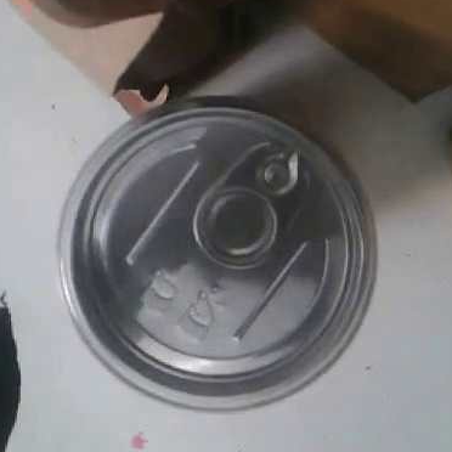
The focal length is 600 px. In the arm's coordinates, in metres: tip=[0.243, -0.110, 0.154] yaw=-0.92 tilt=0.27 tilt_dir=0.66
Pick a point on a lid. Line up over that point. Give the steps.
Lid: pixel (216, 250)
Spot straight below the gripper: (250, 307)
Offset right in the image ≈ -0.009 m
Offset up in the image ≈ 0.014 m
Image right, in the arm's axes = (cos(yaw), sin(yaw)) = (cos(-0.92), sin(-0.92)) = (0.606, -0.796)
Image up, in the arm's axes = (-sin(yaw), cos(yaw)) = (0.796, 0.606)
Move = offset right * image right + offset up * image up = -0.009 * (0.606, -0.796) + 0.014 * (0.796, 0.606) = (0.006, 0.016) m
Target = tip + move = (0.243, -0.110) + (0.006, 0.016) = (0.249, -0.094) m
Distance to move = sqrt(0.006^2 + 0.016^2) = 0.017 m
Lined up to begin with (within 0.02 m)? 0.017 < 0.02, so yes
